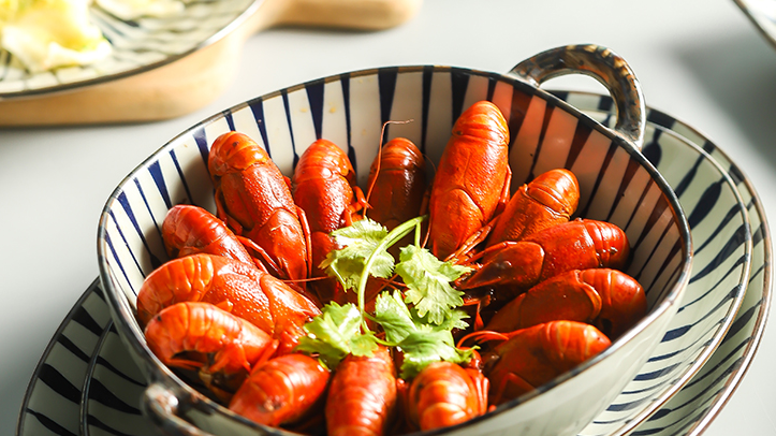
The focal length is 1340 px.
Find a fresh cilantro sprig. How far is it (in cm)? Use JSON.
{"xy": [391, 308], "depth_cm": 50.5}
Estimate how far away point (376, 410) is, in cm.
47.2
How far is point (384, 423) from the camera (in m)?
0.475
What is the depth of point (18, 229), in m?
0.663
